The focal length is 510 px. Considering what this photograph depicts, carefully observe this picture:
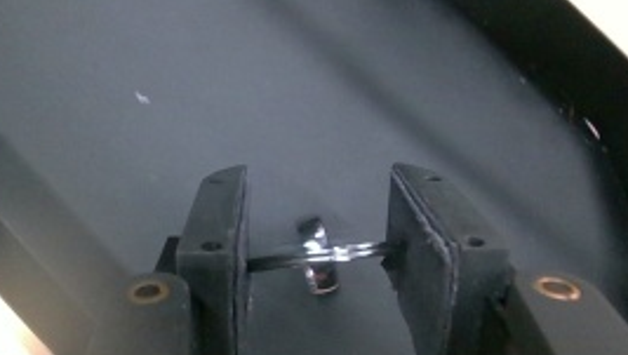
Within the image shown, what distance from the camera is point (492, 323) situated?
0.078 meters

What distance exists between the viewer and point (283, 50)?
16.3 centimetres

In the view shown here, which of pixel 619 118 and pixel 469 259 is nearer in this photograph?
pixel 469 259

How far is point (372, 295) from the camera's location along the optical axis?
155 millimetres

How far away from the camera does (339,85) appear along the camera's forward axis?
163 millimetres

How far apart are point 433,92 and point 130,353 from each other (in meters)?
0.131

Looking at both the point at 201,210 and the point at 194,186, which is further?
the point at 194,186

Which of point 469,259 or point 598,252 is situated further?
point 598,252

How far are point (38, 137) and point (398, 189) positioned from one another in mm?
114

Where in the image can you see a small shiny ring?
(316, 252)

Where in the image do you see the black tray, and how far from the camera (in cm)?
(71,50), 15.7 cm

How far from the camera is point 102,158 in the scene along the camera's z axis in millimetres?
153

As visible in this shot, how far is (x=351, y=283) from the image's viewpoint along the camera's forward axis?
0.155 m

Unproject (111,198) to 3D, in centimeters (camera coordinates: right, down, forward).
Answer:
(-6.2, 0.6, 15.2)

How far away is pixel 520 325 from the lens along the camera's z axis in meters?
0.070

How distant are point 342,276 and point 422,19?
0.281ft

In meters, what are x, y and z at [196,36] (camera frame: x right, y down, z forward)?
(-0.038, -0.045, 0.161)

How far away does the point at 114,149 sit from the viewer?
15.4 cm
